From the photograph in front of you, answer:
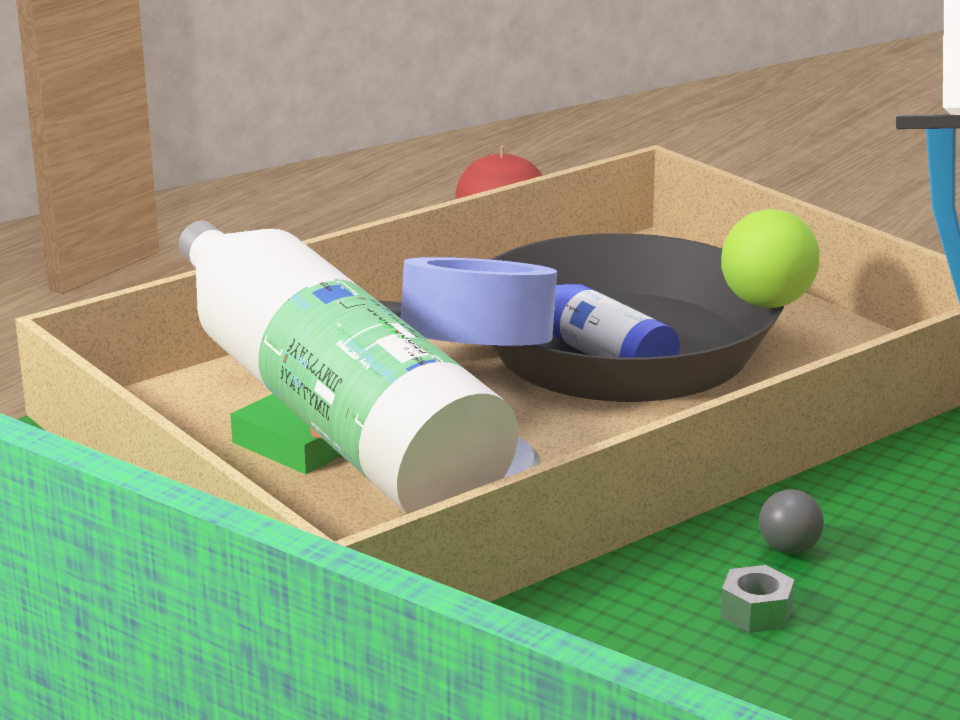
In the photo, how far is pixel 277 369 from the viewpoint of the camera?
1204 mm

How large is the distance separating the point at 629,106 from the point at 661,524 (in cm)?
394.4

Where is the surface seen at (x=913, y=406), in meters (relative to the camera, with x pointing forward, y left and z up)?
(1.359, -0.303, -0.032)

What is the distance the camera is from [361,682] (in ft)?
2.96

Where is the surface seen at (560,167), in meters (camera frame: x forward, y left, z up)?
(4.668, -0.193, 0.462)

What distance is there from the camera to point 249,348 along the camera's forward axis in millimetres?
1228

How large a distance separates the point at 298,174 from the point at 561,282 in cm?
314.1

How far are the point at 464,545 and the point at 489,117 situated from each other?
12.826ft

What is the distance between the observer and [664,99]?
514.6 cm

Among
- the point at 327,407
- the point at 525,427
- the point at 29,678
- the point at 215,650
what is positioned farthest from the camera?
the point at 525,427

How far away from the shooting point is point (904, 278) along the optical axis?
1482 millimetres

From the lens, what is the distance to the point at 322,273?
4.045 feet

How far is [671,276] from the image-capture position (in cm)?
155.7

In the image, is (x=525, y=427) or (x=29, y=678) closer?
(x=29, y=678)

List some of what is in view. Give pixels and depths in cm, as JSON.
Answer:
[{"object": "nut", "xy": [757, 598], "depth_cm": 112.5}, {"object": "ball", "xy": [791, 521], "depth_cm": 118.6}]

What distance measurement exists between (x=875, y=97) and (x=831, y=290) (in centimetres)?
373.8

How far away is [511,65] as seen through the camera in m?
4.95

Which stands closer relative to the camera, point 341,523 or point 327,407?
point 327,407
